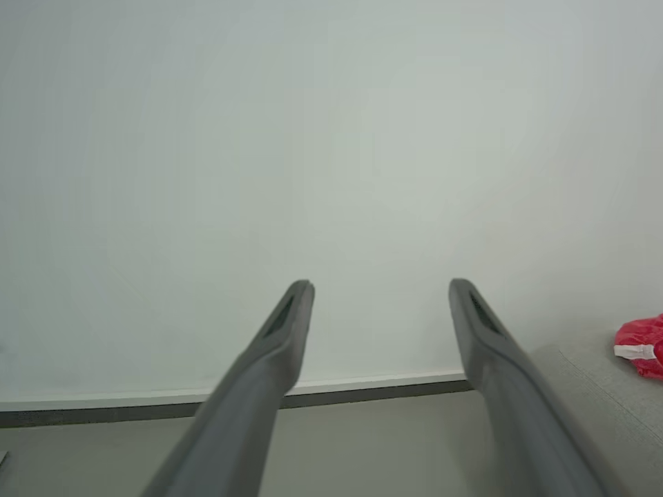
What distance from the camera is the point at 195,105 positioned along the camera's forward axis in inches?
20.40

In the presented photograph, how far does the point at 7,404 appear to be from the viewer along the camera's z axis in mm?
622

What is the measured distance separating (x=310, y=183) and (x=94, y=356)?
0.495m

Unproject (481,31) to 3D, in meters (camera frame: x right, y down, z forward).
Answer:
(0.249, -0.364, 0.539)

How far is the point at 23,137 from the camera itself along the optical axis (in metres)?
0.496

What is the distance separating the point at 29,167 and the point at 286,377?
0.610 meters

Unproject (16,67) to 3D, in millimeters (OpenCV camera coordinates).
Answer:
(-408, -236, 467)

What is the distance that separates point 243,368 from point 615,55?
86.1cm

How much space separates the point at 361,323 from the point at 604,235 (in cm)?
64.1

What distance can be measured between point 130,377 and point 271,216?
41.2cm

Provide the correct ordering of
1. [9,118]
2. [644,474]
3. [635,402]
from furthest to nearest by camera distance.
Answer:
[9,118] > [635,402] > [644,474]

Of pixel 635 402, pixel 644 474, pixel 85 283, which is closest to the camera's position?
pixel 644 474

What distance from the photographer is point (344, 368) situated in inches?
29.67

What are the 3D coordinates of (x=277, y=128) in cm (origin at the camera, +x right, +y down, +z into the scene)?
(-8.3, -18.9, 54.7)

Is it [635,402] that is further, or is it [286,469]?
[286,469]

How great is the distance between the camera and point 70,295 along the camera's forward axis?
1.918 ft

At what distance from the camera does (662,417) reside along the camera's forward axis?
36.5 centimetres

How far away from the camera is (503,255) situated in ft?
2.350

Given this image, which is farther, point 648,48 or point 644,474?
point 648,48

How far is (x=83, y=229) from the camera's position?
552 mm

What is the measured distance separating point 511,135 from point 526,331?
514mm

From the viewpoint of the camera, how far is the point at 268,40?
50.2 centimetres

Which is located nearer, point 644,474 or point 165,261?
point 644,474
